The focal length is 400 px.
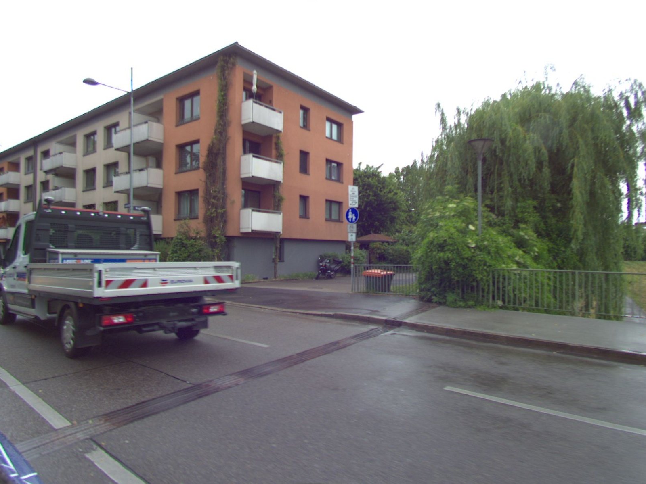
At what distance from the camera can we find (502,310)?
10.2 metres

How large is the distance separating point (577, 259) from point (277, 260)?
14.6 meters

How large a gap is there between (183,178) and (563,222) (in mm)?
19178

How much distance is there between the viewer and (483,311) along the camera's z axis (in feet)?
33.2

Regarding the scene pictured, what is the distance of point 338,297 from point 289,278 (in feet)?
31.8

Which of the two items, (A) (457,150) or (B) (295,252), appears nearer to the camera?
(A) (457,150)

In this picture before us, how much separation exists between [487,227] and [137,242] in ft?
28.9

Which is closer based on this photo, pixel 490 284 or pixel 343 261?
pixel 490 284

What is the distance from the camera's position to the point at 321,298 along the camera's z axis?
13.7 m

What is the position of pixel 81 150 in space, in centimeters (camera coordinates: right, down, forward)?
(-1938, -714, 3186)

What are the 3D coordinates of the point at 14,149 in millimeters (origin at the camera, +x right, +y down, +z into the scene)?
(-31182, -9088, 40063)

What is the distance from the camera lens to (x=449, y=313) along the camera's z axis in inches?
406

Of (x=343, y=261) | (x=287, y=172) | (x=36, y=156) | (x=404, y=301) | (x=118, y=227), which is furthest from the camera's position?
(x=36, y=156)

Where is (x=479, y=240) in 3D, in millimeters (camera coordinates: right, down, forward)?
(4110, -49, 10647)

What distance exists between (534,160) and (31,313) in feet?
42.9

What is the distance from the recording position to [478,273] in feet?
33.8

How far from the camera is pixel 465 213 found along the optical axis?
1145cm

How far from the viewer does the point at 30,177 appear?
127 ft

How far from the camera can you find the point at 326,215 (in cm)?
2750

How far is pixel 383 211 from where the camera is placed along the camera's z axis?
40811 millimetres

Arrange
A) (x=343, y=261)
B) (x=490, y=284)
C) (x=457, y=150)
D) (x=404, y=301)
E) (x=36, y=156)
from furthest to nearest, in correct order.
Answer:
1. (x=36, y=156)
2. (x=343, y=261)
3. (x=457, y=150)
4. (x=404, y=301)
5. (x=490, y=284)

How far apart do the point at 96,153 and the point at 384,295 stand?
1054 inches

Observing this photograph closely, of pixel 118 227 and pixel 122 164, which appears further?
pixel 122 164
